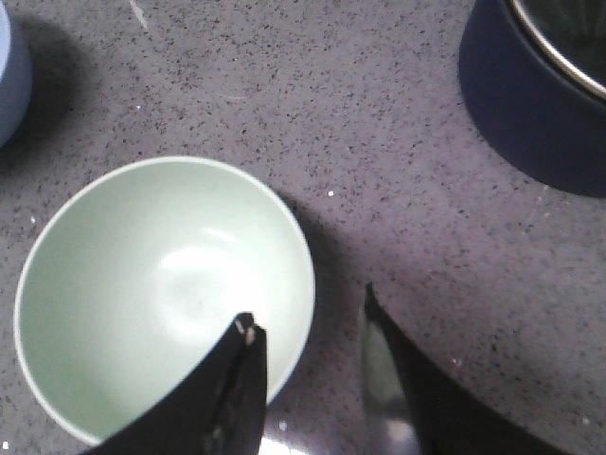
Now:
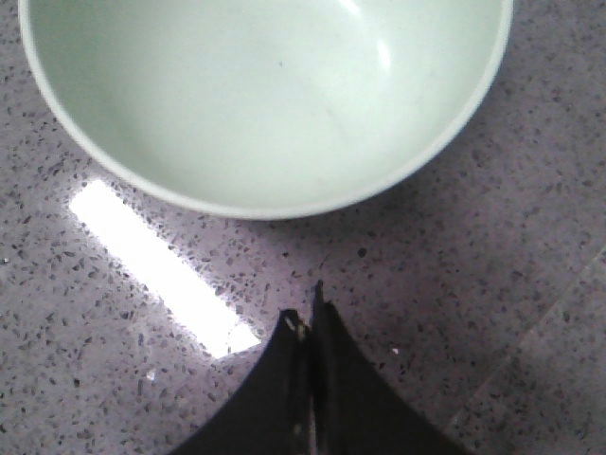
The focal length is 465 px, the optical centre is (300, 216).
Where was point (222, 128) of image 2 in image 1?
[163, 369]
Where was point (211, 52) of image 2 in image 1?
[147, 313]
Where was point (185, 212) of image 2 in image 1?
hidden
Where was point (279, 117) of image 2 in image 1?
[203, 347]
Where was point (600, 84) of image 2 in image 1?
[423, 260]
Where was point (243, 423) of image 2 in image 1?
on the gripper
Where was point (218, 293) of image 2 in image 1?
out of view
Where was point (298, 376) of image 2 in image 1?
on the gripper
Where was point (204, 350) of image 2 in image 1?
out of view
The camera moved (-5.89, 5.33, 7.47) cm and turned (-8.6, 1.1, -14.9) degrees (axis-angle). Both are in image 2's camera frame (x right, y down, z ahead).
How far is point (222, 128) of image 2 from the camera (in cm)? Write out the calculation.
In image 1: (163, 369)
Lens distortion: small
Corrected for the turn = (163, 369) rotated by (8.6, -1.1, 14.9) degrees = (133, 256)
Disparity in y = 256 − 128 = 128 px
Pixels from centre = 256 − 216 = 40 px
Depth = (focal length × move down − pixels from centre × move ahead) / disparity = (465 × 5.33 − 40 × 7.47) / 128 = (2478.45 − 298.8) / 128 = 2179.65 / 128 = 17.0 cm
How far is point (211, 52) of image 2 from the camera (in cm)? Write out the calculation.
In image 1: (147, 313)
Lens distortion: small
Corrected for the turn = (147, 313) rotated by (8.6, -1.1, 14.9) degrees = (128, 200)
Disparity in y = 200 − 52 = 148 px
Pixels from centre = 200 − 216 = -16 px
Depth = (focal length × move down − pixels from centre × move ahead) / disparity = (465 × 5.33 − (-16) × 7.47) / 148 = (2478.45 − (-119.52)) / 148 = 2597.97 / 148 = 17.6 cm
